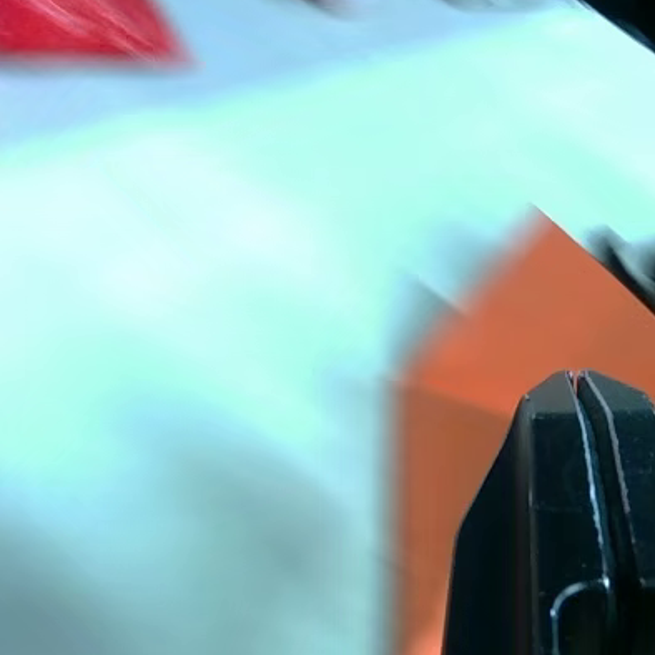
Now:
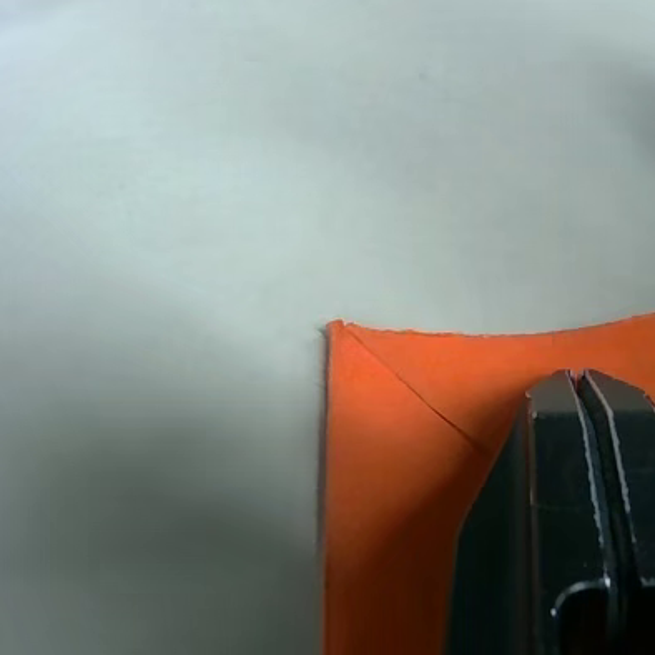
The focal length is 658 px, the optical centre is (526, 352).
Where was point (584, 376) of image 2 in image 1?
on the gripper
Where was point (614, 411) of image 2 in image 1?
on the gripper
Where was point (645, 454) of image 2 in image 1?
on the gripper
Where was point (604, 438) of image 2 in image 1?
on the gripper
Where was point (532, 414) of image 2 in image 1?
on the gripper
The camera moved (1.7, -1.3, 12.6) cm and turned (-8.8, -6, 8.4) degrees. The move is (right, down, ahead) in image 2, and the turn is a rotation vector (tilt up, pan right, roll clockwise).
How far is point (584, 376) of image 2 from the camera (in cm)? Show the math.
Match in image 1: it moves with the camera, so can't triangulate
Estimated depth ≈ 9.2 cm
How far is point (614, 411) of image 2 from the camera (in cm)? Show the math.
Match in image 1: it moves with the camera, so can't triangulate
Estimated depth ≈ 7.5 cm
